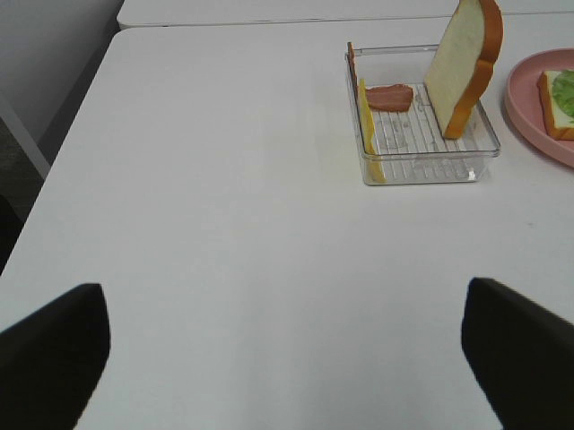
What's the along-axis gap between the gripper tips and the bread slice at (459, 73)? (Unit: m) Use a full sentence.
In the gripper's forward direction, the gap from the tips to the bread slice at (459, 73) measures 0.385 meters.
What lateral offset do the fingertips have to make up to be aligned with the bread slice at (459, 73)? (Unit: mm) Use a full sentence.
Compared with the fingertips, the bread slice at (459, 73) sits off to the side by 191 millimeters to the right.
